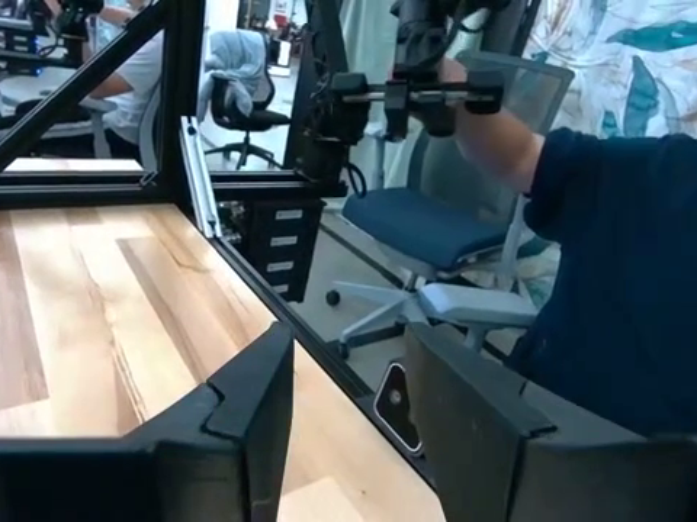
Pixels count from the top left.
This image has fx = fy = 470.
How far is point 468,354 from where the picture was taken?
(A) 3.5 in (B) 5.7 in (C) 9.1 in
(A) 3.5 in
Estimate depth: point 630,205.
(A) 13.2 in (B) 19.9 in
(B) 19.9 in
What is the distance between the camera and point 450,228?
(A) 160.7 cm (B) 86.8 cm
(A) 160.7 cm
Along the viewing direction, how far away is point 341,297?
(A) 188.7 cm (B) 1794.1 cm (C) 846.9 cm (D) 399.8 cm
(A) 188.7 cm
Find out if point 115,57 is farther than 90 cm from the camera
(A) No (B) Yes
(A) No
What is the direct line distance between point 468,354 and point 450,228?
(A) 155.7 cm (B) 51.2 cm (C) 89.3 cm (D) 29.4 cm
(A) 155.7 cm
